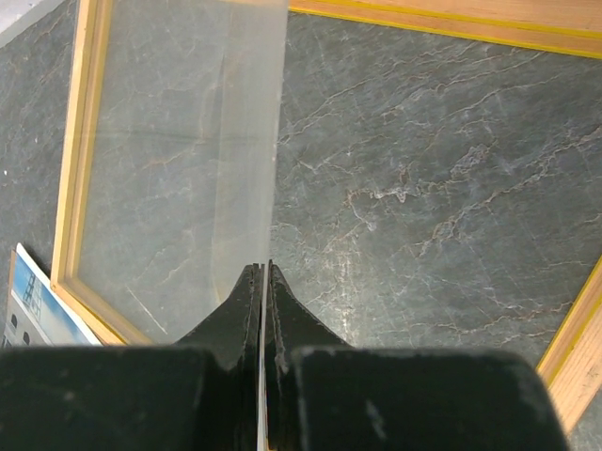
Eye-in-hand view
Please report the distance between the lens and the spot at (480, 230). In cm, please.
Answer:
~21.8 centimeters
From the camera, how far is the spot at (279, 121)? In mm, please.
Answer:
~273 millimeters
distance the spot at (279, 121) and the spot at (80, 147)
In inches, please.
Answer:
~9.1 inches
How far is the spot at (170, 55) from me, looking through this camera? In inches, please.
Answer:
~12.6 inches
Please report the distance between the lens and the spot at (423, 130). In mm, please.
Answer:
~227 millimeters
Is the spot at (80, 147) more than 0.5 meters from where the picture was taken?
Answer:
no
